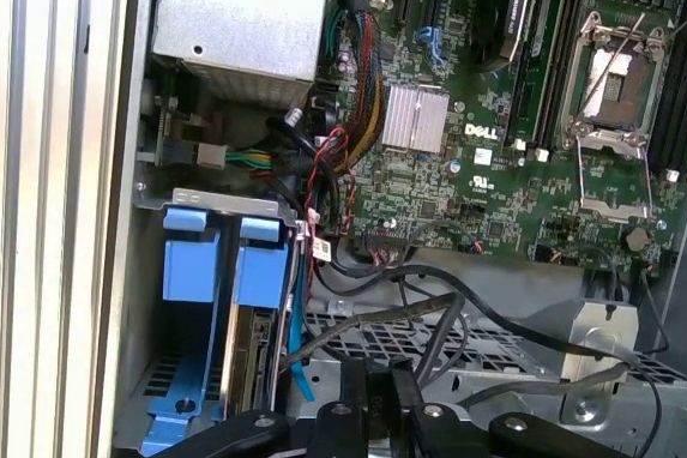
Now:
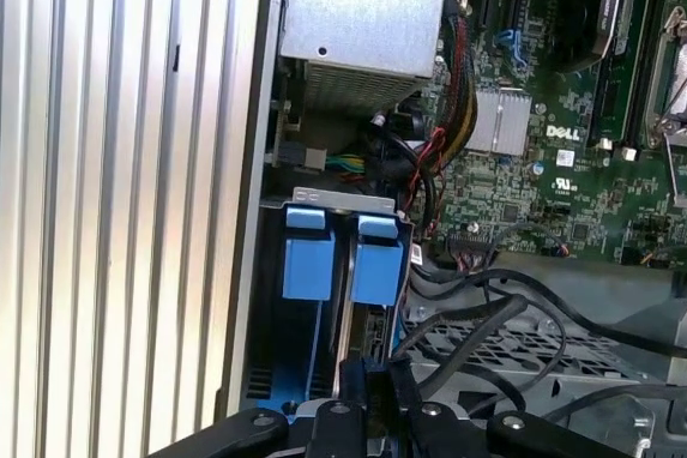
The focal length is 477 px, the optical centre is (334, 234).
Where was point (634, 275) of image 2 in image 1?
[548, 271]
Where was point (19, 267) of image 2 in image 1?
out of view
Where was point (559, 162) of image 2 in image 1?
[476, 160]
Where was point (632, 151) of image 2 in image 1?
[545, 152]
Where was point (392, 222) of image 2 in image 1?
[276, 225]
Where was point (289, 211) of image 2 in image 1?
[169, 212]
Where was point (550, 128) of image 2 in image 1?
[469, 127]
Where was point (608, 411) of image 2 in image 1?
[498, 407]
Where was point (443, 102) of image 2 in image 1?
[361, 97]
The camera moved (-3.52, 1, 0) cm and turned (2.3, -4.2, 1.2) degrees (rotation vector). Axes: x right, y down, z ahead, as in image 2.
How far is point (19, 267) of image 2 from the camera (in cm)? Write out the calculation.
Same point in image 1: out of view, so can't triangulate
Depth ~ 33.2 cm
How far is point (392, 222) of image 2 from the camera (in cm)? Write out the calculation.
Same point in image 1: (276, 225)
Lens distortion: small
Without the rotation = (276, 225) rotated by (-2.3, 4.2, -1.2) degrees = (311, 245)
Disparity in x = 311 - 392 = -81 px
Pixels from centre = 311 - 334 = -23 px
Depth = (focal length * move right - pixels from centre * move ahead) / disparity = (477 * (-3.52) - (-23) * 0) / (-81) = (-1679.04 - 0) / (-81) = -1679.04 / (-81) = 20.7 cm
